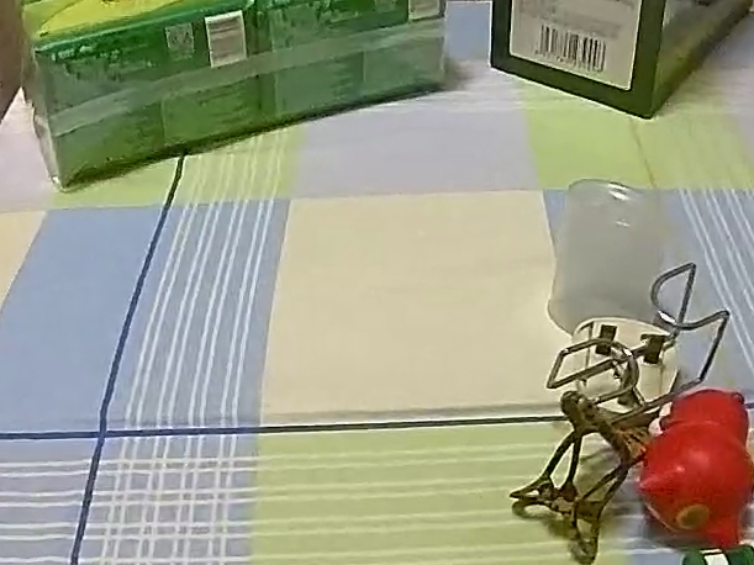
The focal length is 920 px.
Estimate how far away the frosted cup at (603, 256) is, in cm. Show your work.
Physical size ≈ 5.2 cm
Opposite edges: (554, 252), (665, 263)
Apparent size = √((665 − 554)² + (263 − 252)²) = 112 px
Depth = focal length × physical size ÷ apparent size = 920 × 5.2 ÷ 112 = 42.7 cm
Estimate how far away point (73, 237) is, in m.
0.494
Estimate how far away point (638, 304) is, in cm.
42.8
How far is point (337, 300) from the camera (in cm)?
46.4
